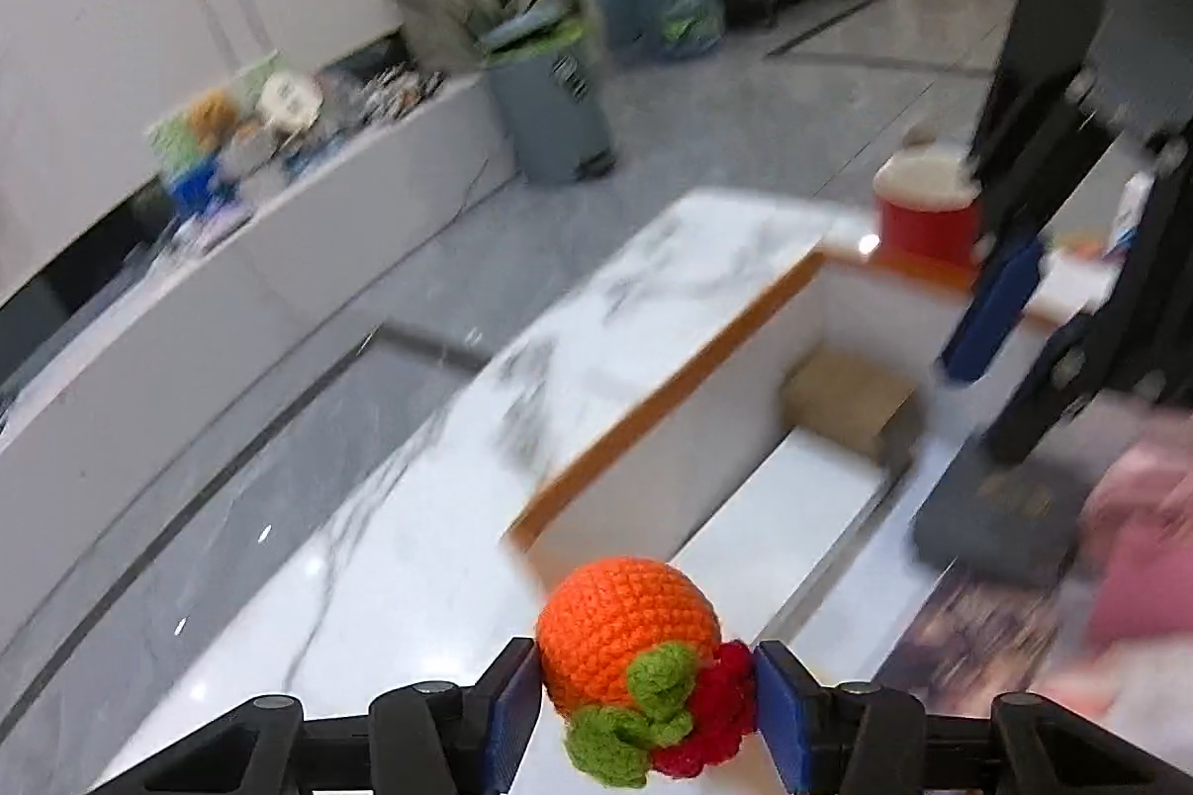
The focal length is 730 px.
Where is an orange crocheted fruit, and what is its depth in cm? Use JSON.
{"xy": [624, 606], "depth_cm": 13.0}
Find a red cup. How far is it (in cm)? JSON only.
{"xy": [926, 196], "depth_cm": 36.1}
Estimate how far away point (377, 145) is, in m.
1.337
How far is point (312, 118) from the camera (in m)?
1.313
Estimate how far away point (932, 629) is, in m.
0.264
